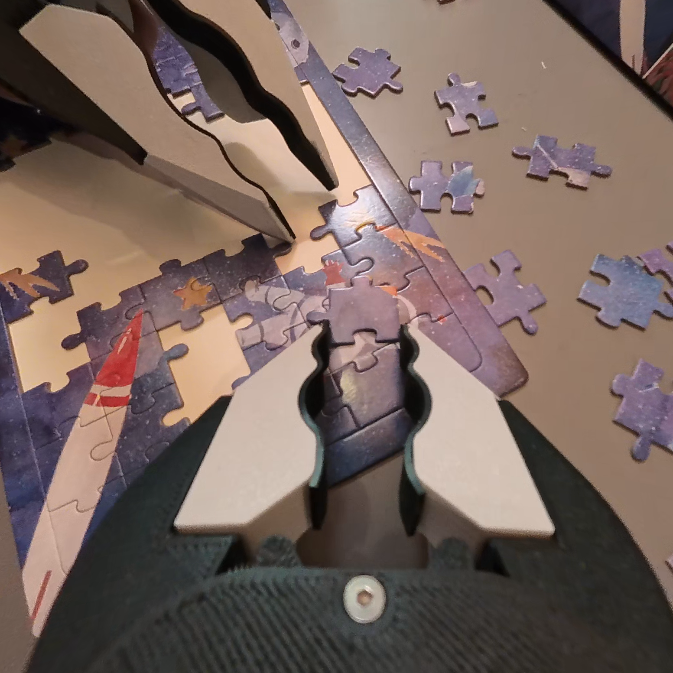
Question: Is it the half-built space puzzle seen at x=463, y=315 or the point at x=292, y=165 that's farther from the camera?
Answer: point at x=292, y=165

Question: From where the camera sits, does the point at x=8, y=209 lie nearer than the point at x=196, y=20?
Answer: nope

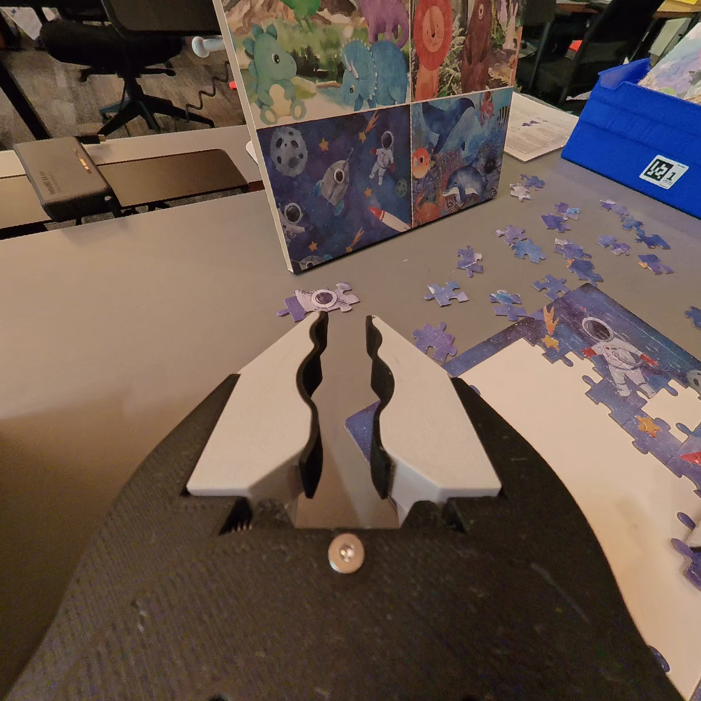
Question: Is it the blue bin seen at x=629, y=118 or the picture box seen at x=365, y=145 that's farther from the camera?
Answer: blue bin

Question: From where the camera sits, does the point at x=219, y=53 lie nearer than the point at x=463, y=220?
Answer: nope

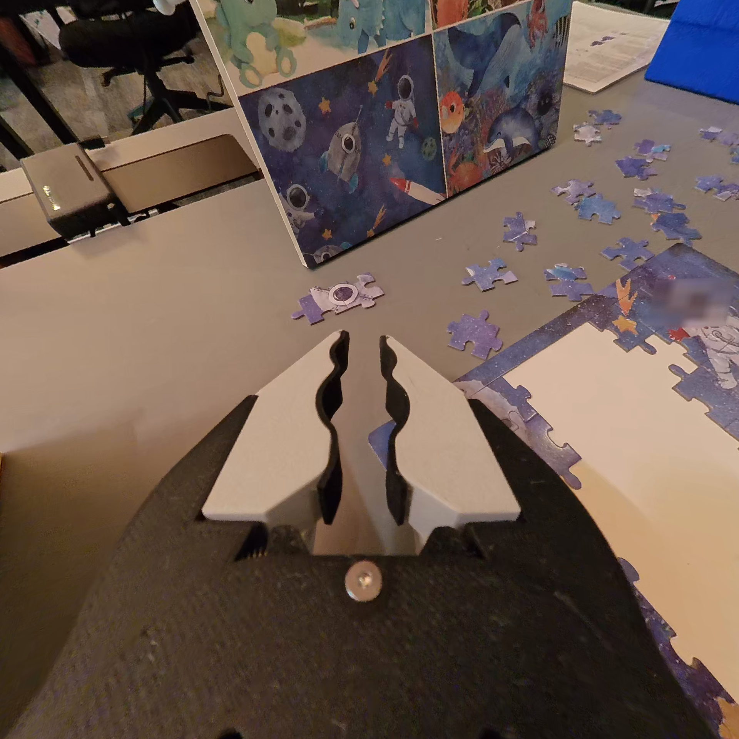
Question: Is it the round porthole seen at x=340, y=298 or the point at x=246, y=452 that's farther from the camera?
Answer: round porthole seen at x=340, y=298

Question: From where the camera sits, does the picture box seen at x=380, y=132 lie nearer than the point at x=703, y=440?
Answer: nope

